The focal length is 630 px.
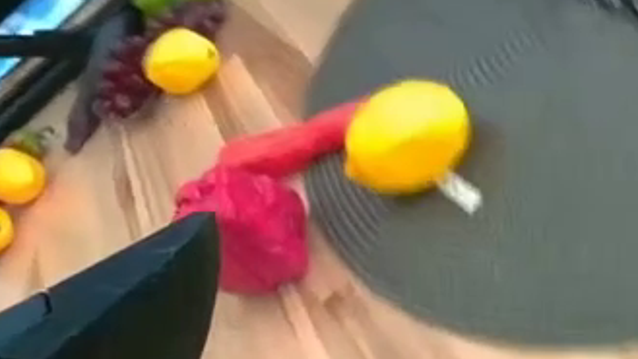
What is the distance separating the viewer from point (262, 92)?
0.489m

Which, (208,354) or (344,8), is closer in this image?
(208,354)

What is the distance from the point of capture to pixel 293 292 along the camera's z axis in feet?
1.170

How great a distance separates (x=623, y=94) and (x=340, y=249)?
0.169 m

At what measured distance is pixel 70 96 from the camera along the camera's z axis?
0.719 m

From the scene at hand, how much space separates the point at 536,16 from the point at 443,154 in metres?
0.112

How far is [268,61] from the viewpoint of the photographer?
50.9 centimetres

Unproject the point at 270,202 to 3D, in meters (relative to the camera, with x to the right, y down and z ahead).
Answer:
(-0.025, 0.012, 0.348)

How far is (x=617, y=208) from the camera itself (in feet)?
0.871

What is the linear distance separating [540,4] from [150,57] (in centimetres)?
33.0

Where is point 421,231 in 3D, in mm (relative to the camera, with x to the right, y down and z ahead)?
(54, 27, 325)

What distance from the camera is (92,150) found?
1.998 ft

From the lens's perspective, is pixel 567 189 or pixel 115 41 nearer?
pixel 567 189

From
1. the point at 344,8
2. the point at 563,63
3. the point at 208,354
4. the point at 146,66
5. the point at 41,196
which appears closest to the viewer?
the point at 563,63

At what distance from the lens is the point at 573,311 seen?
10.07 inches

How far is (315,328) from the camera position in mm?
334

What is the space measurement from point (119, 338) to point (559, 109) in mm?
280

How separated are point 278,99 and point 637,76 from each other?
258 mm

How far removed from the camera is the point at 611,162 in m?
0.279

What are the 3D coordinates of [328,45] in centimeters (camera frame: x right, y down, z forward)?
(0.8, -10.1, 46.9)

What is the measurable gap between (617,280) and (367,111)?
147mm

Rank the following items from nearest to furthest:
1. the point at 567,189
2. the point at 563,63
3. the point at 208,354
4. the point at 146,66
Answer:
the point at 567,189
the point at 563,63
the point at 208,354
the point at 146,66

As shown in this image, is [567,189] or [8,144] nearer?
[567,189]
